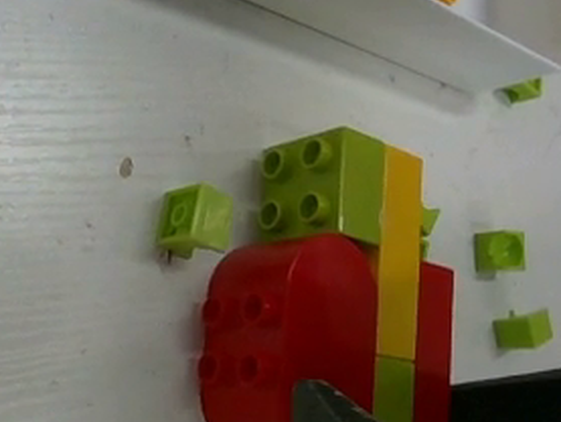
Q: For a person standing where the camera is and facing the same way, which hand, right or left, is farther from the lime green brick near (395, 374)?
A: Left
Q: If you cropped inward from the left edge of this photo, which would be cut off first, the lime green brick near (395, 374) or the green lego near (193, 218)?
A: The green lego
